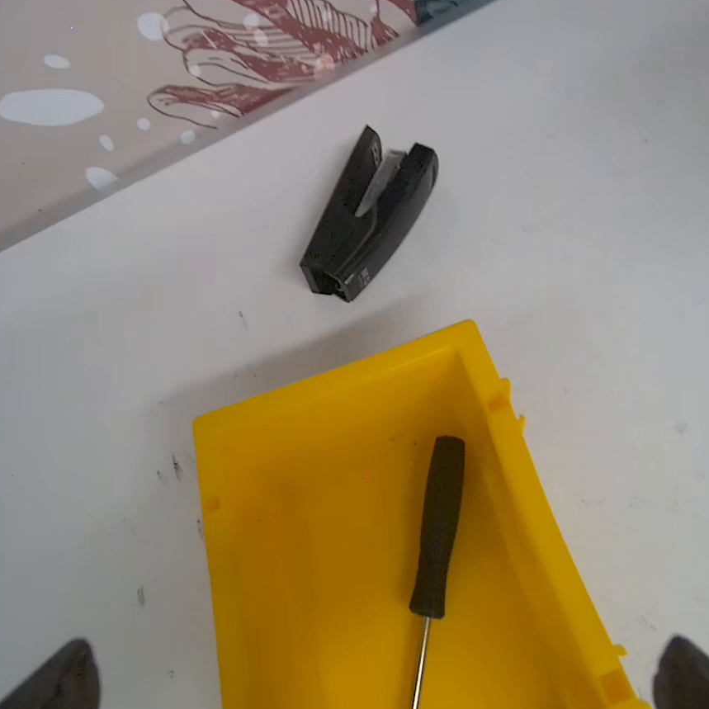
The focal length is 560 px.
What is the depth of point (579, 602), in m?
0.17
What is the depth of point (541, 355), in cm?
29.2
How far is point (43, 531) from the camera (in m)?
0.30
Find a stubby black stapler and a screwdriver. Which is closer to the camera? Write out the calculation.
Stubby black stapler: pixel (383, 186), depth ~ 33.4 cm
Screwdriver: pixel (443, 489), depth ~ 25.1 cm
Depths: 25.1 < 33.4
Answer: screwdriver
